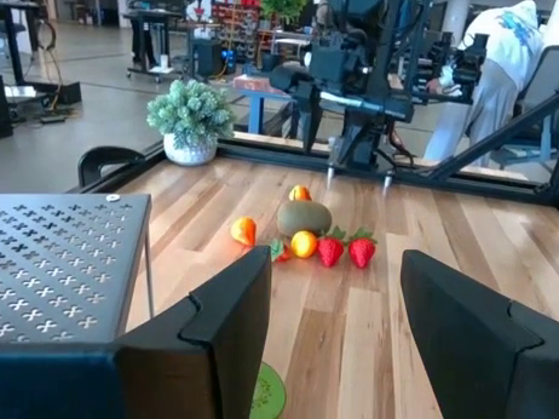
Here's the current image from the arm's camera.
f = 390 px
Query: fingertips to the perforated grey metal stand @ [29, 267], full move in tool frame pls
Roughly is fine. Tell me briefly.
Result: You'd move 15 centimetres left, 5 centimetres down and 8 centimetres forward.
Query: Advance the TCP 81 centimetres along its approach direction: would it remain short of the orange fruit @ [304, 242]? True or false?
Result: false
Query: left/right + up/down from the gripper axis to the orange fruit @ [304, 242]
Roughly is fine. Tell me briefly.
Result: It's 1 centimetre left and 15 centimetres down.
